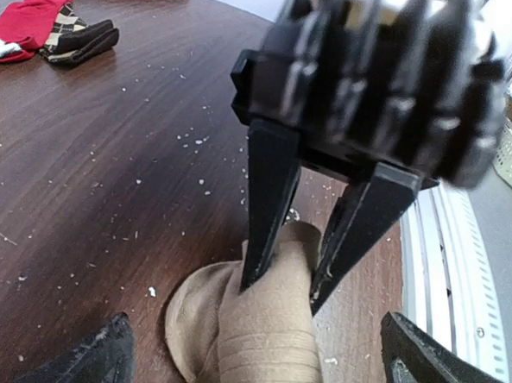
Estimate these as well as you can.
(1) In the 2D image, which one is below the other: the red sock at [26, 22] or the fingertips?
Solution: The fingertips appear below the red sock at [26, 22] in the 2D image.
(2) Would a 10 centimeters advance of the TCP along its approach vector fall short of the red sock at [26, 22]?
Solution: yes
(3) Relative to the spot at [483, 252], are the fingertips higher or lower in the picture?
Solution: In the picture, the fingertips appear lower than the spot at [483, 252].
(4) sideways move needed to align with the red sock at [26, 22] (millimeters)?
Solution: My estimate is 270 millimeters left.
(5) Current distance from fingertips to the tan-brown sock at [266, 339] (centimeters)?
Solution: I estimate 0.5 centimeters.
